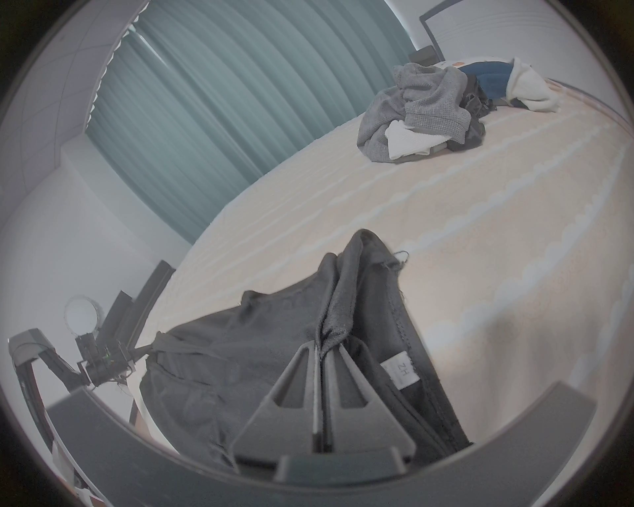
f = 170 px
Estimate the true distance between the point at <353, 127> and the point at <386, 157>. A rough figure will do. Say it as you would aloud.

fifty-seven centimetres

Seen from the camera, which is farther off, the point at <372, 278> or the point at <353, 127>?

the point at <353, 127>

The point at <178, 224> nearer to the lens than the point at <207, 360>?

no

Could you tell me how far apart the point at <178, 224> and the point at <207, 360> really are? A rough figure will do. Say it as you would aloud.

two hundred forty-nine centimetres

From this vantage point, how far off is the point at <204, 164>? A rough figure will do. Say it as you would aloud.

one hundred thirty-eight centimetres

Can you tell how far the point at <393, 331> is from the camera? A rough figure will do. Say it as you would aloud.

ten centimetres

